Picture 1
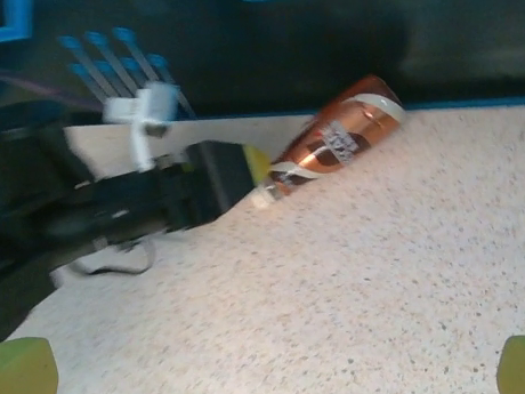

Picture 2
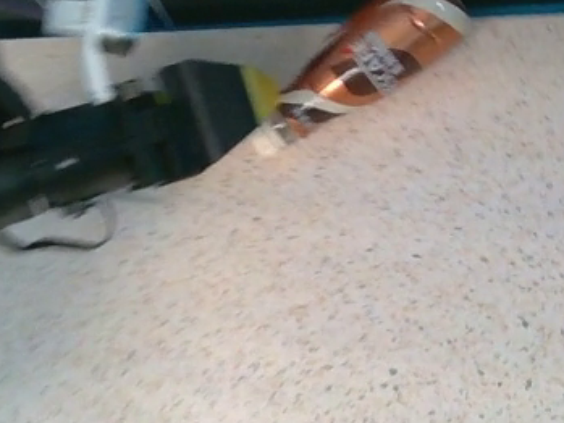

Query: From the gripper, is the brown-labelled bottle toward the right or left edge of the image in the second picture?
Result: right
